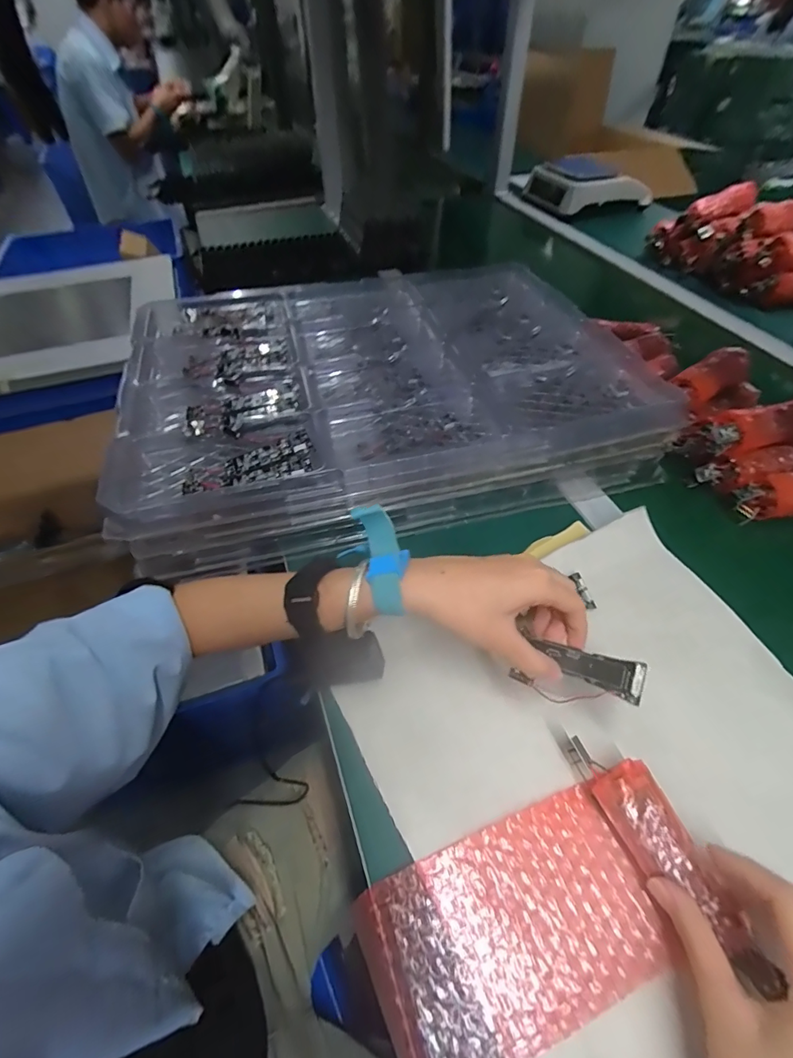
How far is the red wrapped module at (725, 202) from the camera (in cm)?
81.6
